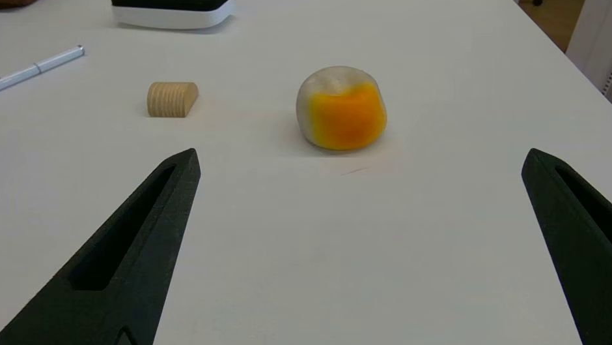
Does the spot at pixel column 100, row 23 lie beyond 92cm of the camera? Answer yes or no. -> No
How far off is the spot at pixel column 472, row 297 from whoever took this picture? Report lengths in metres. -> 0.243m
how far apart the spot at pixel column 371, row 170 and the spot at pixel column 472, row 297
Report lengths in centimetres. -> 12.1cm
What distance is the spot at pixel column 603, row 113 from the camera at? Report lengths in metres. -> 0.373m
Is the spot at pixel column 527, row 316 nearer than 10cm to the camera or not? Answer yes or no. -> No
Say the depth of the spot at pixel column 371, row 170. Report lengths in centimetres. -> 32.4cm
